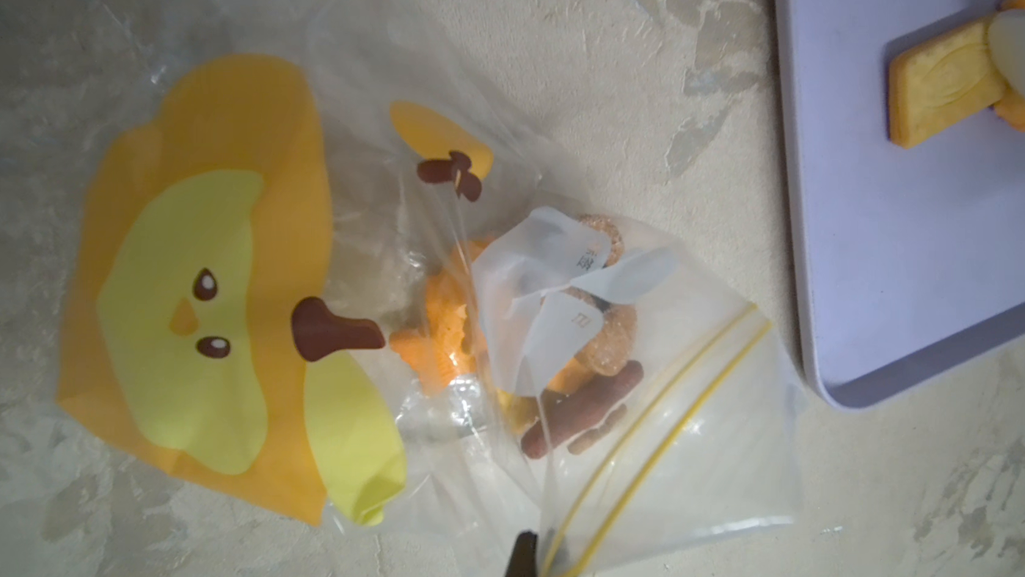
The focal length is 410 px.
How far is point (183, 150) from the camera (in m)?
0.11
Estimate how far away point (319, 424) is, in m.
0.12
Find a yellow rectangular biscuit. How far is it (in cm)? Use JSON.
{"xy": [945, 80], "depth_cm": 18.1}
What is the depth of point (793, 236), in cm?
18.8
